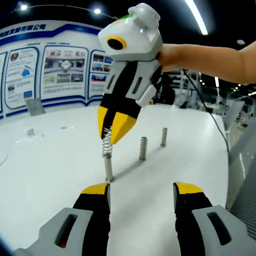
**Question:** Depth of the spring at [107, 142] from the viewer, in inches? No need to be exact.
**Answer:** Depth: 7in.

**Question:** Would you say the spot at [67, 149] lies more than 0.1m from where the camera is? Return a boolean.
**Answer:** True

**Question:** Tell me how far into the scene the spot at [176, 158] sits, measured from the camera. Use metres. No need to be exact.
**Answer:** Somewhere near 0.27m.

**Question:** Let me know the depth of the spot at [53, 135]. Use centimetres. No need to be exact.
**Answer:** It's about 38cm away.

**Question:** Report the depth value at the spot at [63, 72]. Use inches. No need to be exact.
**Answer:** 66in, roughly.

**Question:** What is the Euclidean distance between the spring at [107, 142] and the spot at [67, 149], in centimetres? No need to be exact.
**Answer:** Approximately 20cm.

